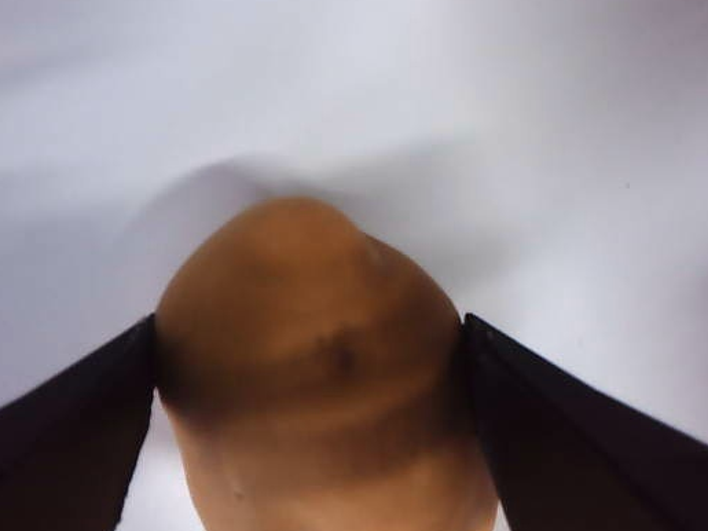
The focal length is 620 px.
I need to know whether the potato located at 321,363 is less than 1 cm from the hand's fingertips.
no
